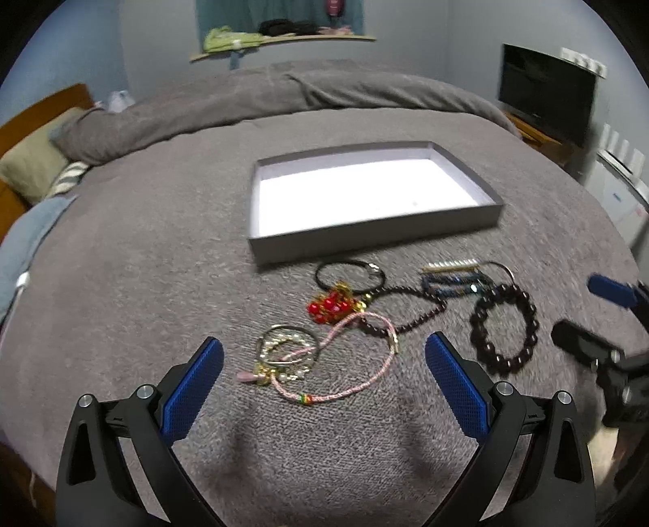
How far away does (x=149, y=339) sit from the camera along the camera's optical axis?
0.185 meters

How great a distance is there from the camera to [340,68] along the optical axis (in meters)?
0.908

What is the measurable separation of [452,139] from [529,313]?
1.495ft

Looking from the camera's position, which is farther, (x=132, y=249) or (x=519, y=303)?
(x=132, y=249)

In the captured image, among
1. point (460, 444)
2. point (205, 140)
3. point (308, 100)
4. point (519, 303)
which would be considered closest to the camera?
point (460, 444)

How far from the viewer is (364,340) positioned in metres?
0.178

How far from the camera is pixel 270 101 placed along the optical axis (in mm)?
620

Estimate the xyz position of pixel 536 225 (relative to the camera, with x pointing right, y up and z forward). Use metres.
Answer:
(0.293, 0.059, 0.251)

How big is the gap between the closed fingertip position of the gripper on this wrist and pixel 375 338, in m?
0.063

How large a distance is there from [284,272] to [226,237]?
9.9 centimetres

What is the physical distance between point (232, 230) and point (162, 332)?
0.147 meters

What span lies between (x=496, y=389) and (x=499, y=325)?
0.145 m

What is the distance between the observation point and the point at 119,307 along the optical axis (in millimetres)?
213

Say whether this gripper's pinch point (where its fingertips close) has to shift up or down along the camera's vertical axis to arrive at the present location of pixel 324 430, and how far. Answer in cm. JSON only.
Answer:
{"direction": "down", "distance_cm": 7.0}

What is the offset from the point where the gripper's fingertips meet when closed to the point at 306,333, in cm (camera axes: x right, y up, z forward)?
(-1.4, -1.5, 5.6)

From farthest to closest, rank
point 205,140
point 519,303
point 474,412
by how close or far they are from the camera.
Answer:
point 205,140
point 519,303
point 474,412

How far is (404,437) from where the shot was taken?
5.11 inches

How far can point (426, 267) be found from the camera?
0.720 feet

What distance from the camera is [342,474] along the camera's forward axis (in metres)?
0.117

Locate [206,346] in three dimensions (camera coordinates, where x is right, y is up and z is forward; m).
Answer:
(-0.053, -0.035, 0.099)

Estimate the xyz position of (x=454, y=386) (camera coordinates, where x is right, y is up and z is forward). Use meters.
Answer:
(0.050, -0.046, 0.080)

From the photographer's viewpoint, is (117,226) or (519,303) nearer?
(519,303)

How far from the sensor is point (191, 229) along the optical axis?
11.66 inches

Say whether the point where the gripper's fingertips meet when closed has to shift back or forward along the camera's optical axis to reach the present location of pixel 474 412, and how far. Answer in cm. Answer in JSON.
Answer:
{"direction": "back", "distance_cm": 6.9}

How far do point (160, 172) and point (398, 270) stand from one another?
0.544m

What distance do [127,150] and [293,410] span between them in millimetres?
993
